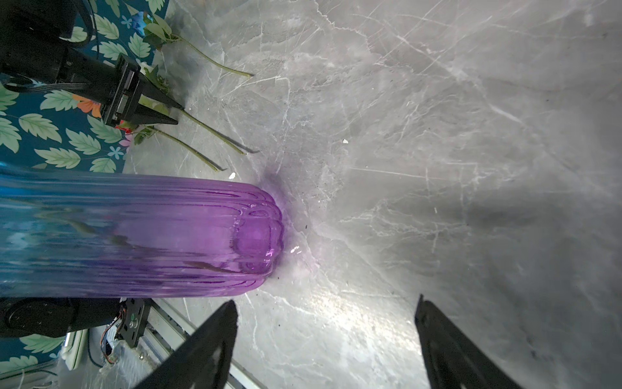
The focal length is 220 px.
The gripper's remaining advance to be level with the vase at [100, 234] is 2.1 inches.
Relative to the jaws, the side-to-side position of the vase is 5.9 inches to the left.
